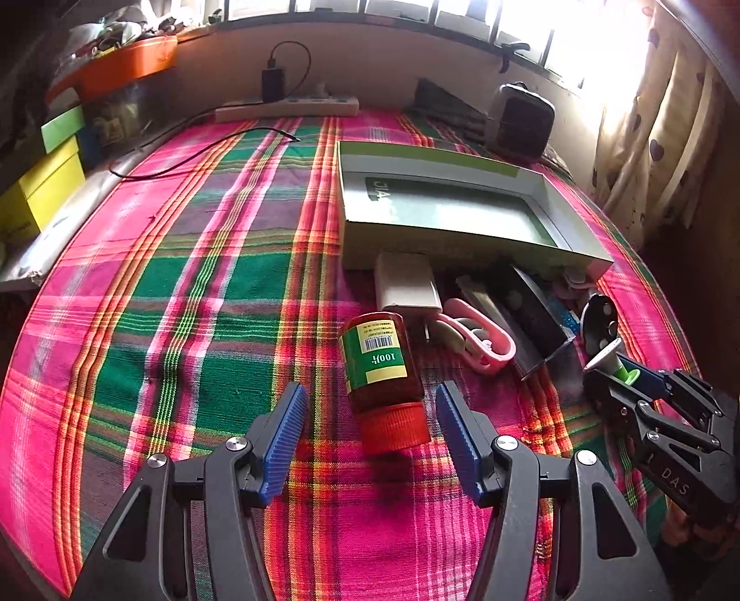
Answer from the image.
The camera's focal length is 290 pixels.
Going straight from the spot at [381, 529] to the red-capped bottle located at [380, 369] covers 7.0 centimetres.
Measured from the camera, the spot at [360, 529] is 9.3 centimetres away.
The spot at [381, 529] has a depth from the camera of 9.4 centimetres.
